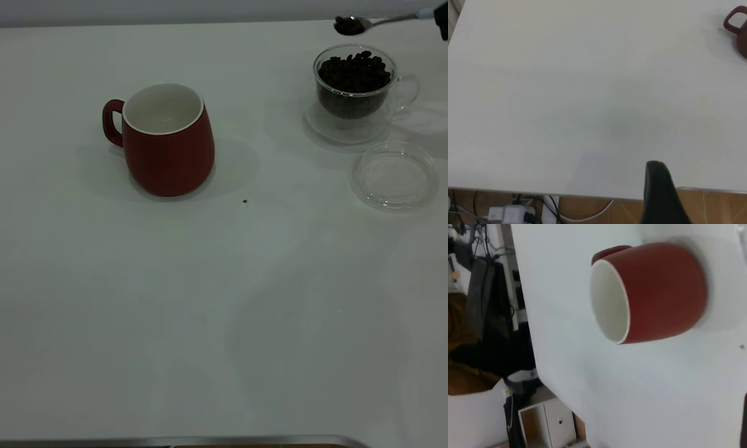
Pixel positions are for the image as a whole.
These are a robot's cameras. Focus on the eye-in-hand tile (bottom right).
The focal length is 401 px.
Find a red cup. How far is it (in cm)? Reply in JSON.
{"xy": [650, 291], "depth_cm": 33.7}
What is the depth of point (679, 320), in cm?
36.2
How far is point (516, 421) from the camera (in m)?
3.314
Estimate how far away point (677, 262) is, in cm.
35.7
